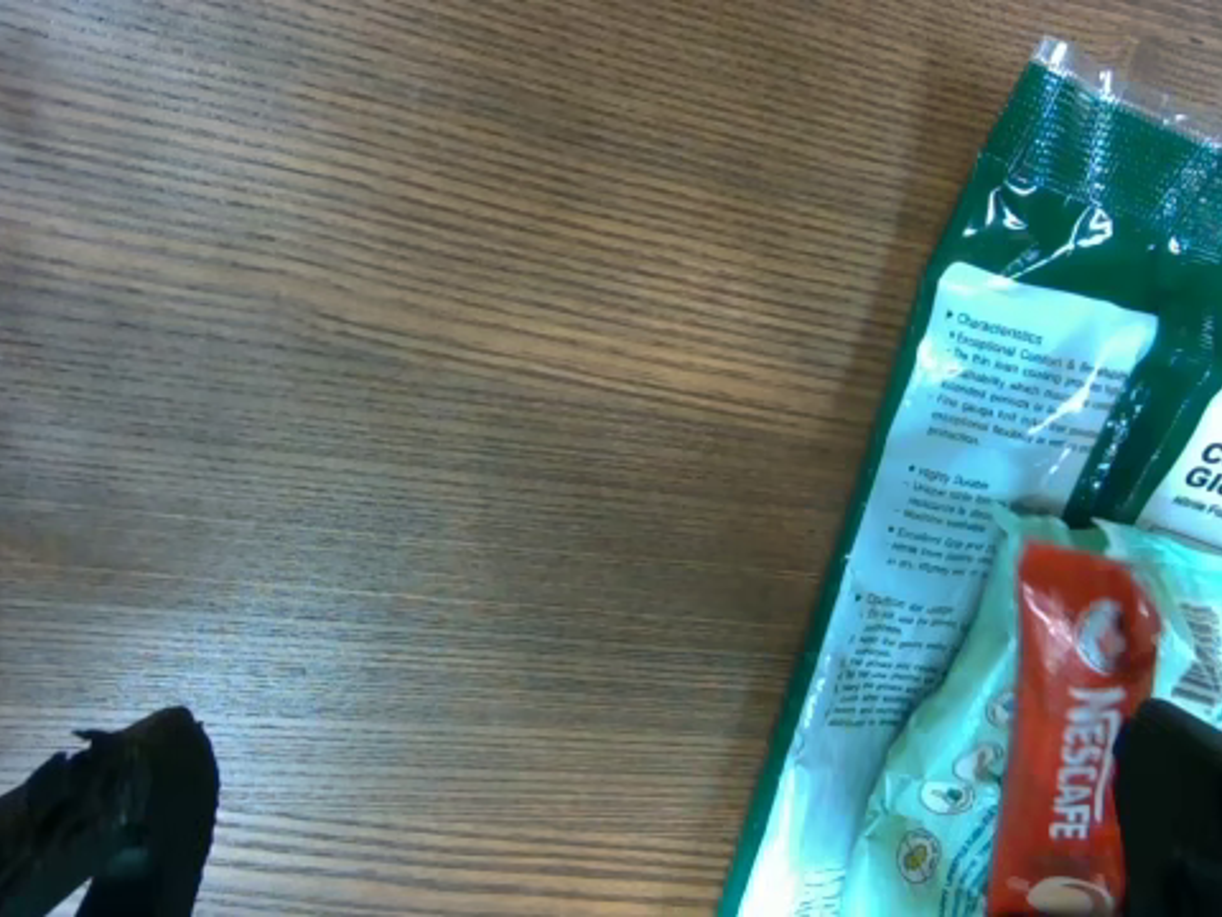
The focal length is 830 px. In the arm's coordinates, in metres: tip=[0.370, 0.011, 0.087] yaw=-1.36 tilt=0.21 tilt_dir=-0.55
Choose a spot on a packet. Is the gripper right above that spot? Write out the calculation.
Packet: pixel (1195, 314)
Spot straight below the gripper: (619, 478)
Error right in the image ≈ 0.130 m
Error up in the image ≈ 0.038 m
Image right, in the arm's axes = (cos(yaw), sin(yaw)) = (cos(-1.36), sin(-1.36)) = (0.209, -0.978)
Image up, in the arm's axes = (-sin(yaw), cos(yaw)) = (0.978, 0.209)
Move = error right * image right + error up * image up = 0.130 * (0.209, -0.978) + 0.038 * (0.978, 0.209) = (0.064, -0.119) m
Target = tip + move = (0.370, 0.011) + (0.064, -0.119) = (0.434, -0.108) m
Distance to move = sqrt(0.064^2 + (-0.119)^2) = 0.135 m
Lined up (within 0.02 m)? 0.135 >= 0.02, so no
